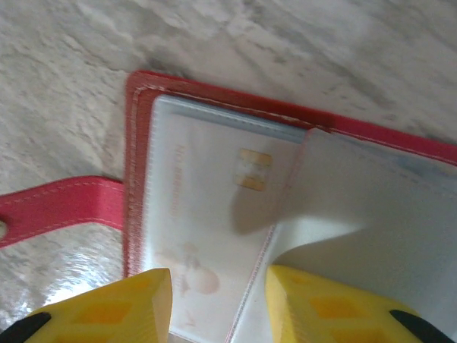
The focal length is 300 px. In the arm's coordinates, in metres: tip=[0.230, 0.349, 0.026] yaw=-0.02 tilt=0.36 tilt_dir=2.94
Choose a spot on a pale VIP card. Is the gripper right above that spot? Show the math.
Pale VIP card: pixel (216, 180)
Spot straight below the gripper: (225, 269)
Offset right in the image ≈ -0.003 m
Offset up in the image ≈ 0.032 m
Image right, in the arm's axes = (cos(yaw), sin(yaw)) = (cos(-0.02), sin(-0.02)) = (1.000, -0.020)
Image up, in the arm's axes = (-sin(yaw), cos(yaw)) = (0.020, 1.000)
Move = offset right × image right + offset up × image up = -0.003 × (1.000, -0.020) + 0.032 × (0.020, 1.000) = (-0.002, 0.032) m
Goal = tip + move = (0.230, 0.349) + (-0.002, 0.032) = (0.228, 0.381) m
Length of the move = √((-0.002)² + 0.032²) = 0.032 m
Lined up (within 0.02 m)? 0.032 ≥ 0.02, so no
